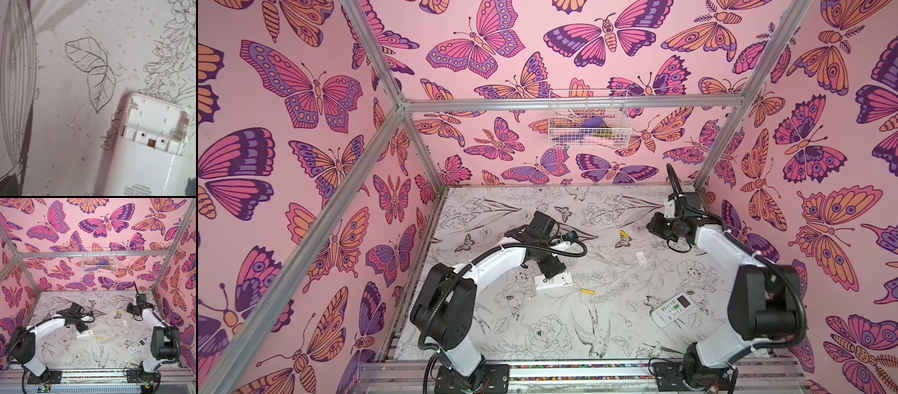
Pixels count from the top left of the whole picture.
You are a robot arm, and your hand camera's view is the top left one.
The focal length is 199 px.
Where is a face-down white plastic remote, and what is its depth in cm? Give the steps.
Location: (147, 148)
Edges: (108, 173), (175, 189)
Size in the image = √((175 − 108)² + (189 − 173)²) = 69 px
Real size ≈ 5.3 cm
Depth = focal length × real size / size in the image = 199 × 5.3 / 69 = 15.3 cm
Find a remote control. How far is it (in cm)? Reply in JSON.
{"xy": [141, 169], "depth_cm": 15.8}
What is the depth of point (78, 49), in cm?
18.4
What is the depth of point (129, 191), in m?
0.158
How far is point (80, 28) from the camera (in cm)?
18.4
